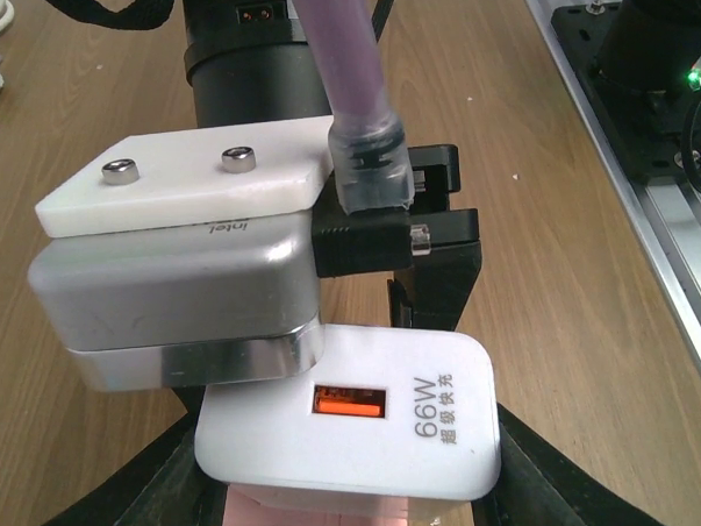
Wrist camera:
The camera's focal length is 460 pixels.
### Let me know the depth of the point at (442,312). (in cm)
13.3

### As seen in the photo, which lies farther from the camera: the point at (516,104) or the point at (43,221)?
point at (516,104)

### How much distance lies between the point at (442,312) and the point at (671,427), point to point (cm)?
17.3

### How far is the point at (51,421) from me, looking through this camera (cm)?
23.7

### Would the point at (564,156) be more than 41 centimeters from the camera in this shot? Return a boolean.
False

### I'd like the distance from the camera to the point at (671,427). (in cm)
22.3

